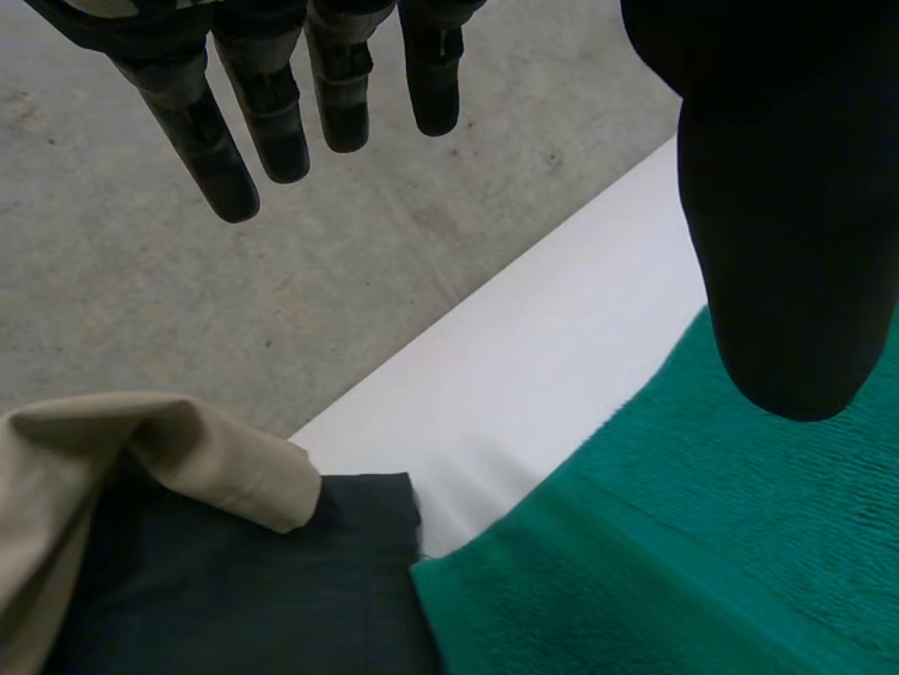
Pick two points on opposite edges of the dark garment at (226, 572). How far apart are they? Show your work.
Physical span ~ 13.9 cm
Edge pixels: (82, 572), (406, 572)
Apparent span = 406 - 82 = 324 px
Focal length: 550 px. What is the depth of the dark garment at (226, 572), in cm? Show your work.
Distance = focal length * physical span / apparent span = 550 * 13.9 / 324 = 23.6 cm
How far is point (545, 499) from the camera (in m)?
0.284
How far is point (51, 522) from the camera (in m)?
0.193
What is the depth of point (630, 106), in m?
0.741
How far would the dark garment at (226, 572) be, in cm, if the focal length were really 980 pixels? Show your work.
Distance = focal length * physical span / apparent span = 980 * 13.9 / 324 = 42.0 cm
